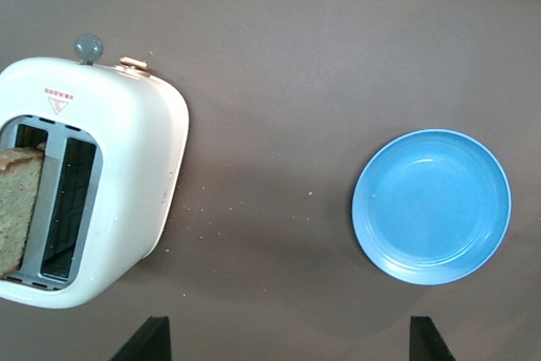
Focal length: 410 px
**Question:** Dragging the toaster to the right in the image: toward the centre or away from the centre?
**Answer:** toward the centre

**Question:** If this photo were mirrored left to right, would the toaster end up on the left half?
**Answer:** no

